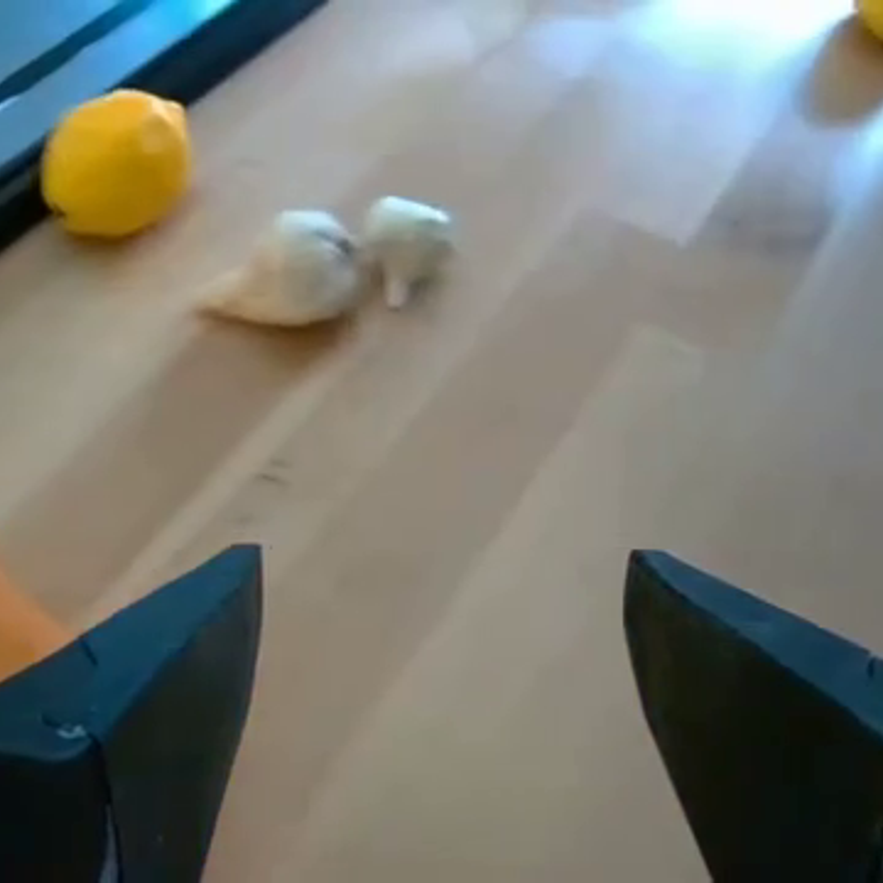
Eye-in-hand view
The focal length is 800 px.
<question>Scanning the image like a line of Arabic text, which would you come to first, the lemon @ <116, 150> or the small white garlic bulb @ <410, 236>?</question>
<answer>The small white garlic bulb</answer>
<question>A curtain drawn across the picture starting from the left side would cover which first, the lemon @ <116, 150> or the small white garlic bulb @ <410, 236>?</question>
<answer>The lemon</answer>
